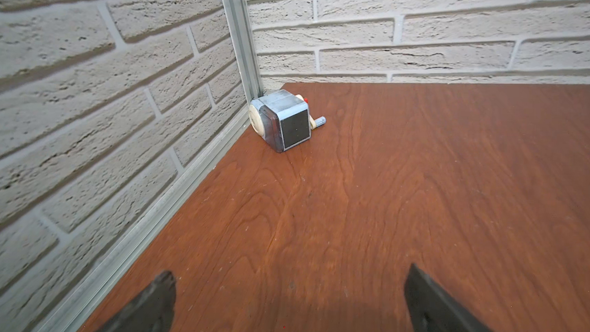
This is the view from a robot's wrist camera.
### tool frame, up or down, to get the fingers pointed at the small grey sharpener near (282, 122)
Down

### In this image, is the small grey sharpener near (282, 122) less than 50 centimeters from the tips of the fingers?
Yes

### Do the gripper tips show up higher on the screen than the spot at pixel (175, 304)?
Yes

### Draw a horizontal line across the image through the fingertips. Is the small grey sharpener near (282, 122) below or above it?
Above

